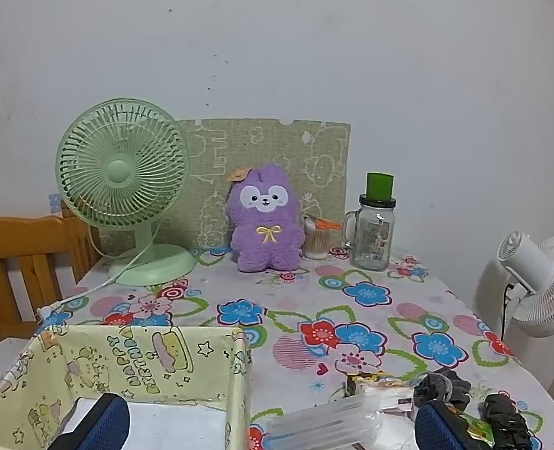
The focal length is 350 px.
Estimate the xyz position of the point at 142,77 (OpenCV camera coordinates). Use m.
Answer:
(-0.277, -0.328, 0.651)

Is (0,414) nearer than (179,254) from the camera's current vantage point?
Yes

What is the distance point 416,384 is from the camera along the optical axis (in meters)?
0.335

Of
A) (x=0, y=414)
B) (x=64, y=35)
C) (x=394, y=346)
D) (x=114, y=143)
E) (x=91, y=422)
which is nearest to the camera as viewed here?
(x=91, y=422)

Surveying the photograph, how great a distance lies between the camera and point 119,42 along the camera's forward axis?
0.621m

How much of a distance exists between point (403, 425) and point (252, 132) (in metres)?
0.616

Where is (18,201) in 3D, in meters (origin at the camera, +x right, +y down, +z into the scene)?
(-0.620, -0.095, 0.671)

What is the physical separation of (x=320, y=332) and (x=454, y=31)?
0.777 meters

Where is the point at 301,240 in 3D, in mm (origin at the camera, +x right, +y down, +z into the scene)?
(46, 30, 664)

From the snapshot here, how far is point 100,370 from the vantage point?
0.276 m

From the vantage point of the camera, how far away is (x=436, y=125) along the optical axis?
2.434ft

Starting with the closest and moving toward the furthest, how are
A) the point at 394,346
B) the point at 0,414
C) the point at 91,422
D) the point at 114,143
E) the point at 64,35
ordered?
the point at 91,422, the point at 0,414, the point at 394,346, the point at 114,143, the point at 64,35

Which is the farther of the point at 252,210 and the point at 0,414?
the point at 252,210

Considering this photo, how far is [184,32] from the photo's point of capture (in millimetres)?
636

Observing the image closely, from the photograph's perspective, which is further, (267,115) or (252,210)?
(267,115)

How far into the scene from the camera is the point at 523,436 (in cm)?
22.1

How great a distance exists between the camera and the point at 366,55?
0.687m

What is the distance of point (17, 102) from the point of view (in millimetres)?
613

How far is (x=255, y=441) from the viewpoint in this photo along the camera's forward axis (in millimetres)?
266

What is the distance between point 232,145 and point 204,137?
2.41 inches

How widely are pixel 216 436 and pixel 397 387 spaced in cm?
17.0

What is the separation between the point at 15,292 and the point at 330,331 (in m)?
0.815

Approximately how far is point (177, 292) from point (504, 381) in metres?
0.516
